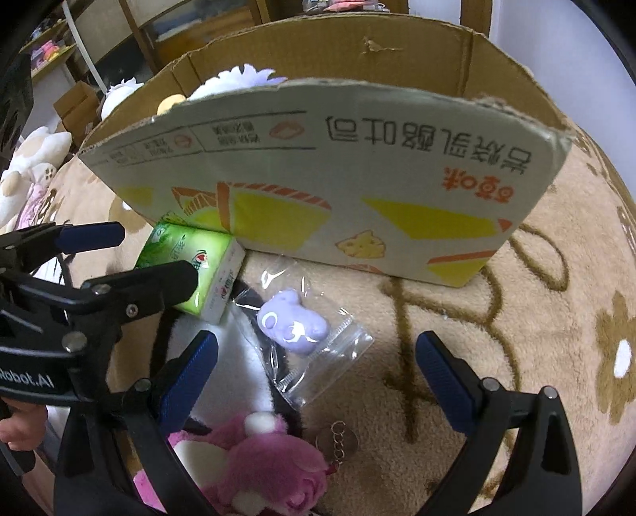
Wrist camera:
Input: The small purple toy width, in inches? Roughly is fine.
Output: 1 inch.
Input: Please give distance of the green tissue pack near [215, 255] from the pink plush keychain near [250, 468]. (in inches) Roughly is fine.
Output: 4 inches.
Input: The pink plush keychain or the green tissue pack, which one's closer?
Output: The pink plush keychain.
